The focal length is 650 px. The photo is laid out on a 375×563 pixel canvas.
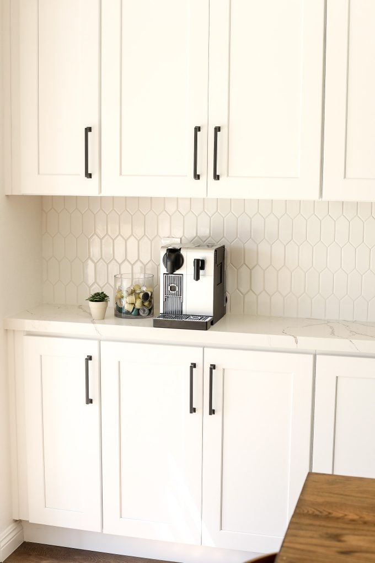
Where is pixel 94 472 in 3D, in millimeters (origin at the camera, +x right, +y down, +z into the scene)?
(-376, 768, 2625)

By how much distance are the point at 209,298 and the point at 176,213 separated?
48 centimetres

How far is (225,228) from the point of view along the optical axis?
2783 mm

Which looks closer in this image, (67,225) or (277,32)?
(277,32)

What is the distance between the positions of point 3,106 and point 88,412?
49.3 inches

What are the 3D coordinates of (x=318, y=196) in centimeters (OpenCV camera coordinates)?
(47, -31, 235)

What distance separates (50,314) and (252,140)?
1091mm

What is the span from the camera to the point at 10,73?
2.56 meters

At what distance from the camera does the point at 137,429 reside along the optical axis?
8.40 ft

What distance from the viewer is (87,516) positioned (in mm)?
2652

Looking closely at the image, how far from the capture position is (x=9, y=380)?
2.67 m

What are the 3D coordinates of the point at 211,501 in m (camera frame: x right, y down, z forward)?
(0.09, 0.85, 2.52)

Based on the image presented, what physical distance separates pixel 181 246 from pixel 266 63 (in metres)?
0.75

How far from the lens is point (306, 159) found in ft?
7.68

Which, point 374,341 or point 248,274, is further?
point 248,274

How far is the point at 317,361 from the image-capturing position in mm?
2354

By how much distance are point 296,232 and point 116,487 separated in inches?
49.9

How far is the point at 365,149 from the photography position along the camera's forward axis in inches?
90.3

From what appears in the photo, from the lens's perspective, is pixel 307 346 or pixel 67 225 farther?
pixel 67 225

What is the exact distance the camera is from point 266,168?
7.79ft

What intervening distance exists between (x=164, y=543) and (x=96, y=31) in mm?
2054
